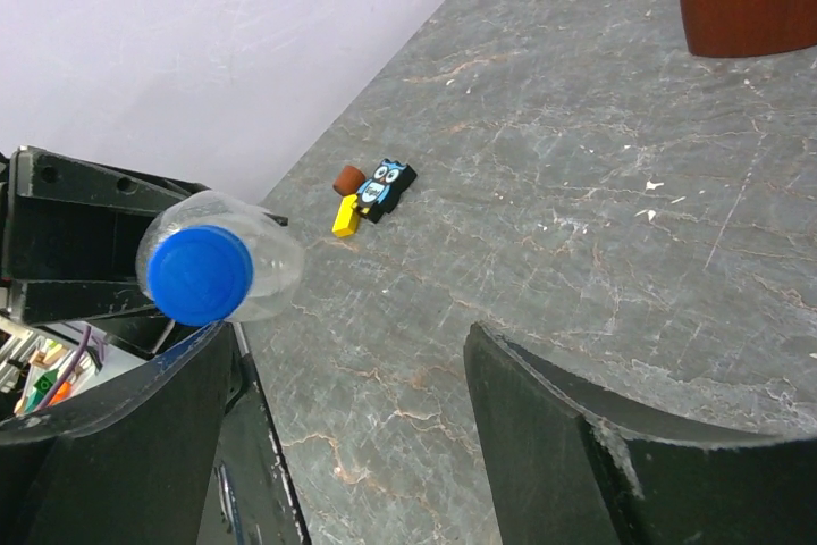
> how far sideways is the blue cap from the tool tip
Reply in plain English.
The off-center distance of the blue cap from the gripper centerline is 4.3 centimeters to the left.
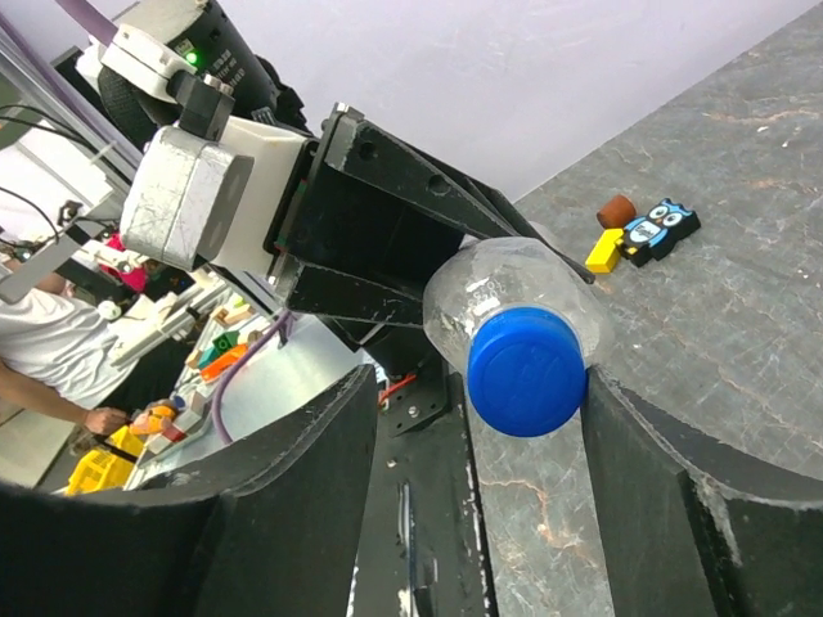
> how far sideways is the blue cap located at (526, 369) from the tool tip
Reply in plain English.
The off-center distance of the blue cap located at (526, 369) from the gripper centerline is 1.2 centimeters to the right.
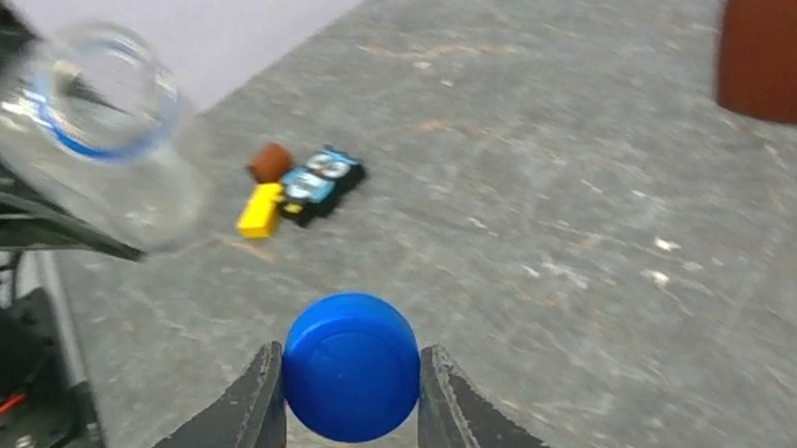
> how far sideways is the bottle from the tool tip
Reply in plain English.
The off-center distance of the bottle from the gripper centerline is 6.2 centimeters to the left.
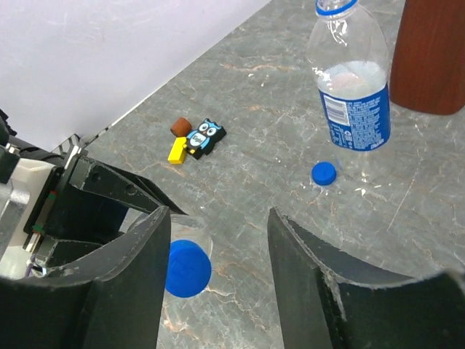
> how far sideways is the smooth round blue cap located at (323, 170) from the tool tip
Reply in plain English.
The off-center distance of the smooth round blue cap located at (323, 170) from the gripper centerline is 13.0 centimeters to the right.
